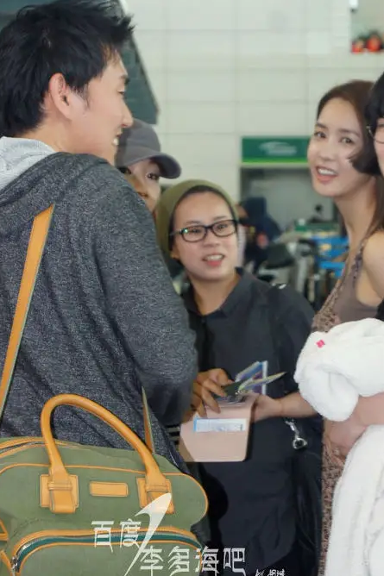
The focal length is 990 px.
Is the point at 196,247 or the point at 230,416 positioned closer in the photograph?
the point at 230,416

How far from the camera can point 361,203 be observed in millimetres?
2451

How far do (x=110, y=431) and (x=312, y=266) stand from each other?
31.8 feet

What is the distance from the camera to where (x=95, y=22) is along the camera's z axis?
1745 millimetres

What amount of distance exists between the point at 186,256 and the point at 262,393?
0.48 m

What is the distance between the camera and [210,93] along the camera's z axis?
17.3 m

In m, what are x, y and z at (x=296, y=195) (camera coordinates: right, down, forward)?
(1.93, -1.71, 18.19)

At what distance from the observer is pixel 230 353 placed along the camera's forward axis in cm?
263

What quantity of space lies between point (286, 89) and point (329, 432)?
623 inches

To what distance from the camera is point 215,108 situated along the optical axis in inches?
680

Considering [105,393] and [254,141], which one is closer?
[105,393]

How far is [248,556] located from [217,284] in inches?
29.3

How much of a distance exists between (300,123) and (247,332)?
14932mm

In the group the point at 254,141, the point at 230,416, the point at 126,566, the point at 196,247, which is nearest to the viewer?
the point at 126,566

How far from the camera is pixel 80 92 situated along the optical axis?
5.64 feet

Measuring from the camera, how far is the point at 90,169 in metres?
1.60

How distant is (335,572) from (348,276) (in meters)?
0.82

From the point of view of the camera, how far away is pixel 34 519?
4.73 ft

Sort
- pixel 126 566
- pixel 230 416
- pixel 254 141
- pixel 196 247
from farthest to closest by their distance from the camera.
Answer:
pixel 254 141 → pixel 196 247 → pixel 230 416 → pixel 126 566

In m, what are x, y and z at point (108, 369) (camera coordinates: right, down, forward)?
(-0.14, 0.13, 1.62)

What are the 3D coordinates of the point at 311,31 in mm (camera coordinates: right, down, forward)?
(2092, -4477, 17157)

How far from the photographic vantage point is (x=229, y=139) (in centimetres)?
1730

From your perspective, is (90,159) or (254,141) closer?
(90,159)
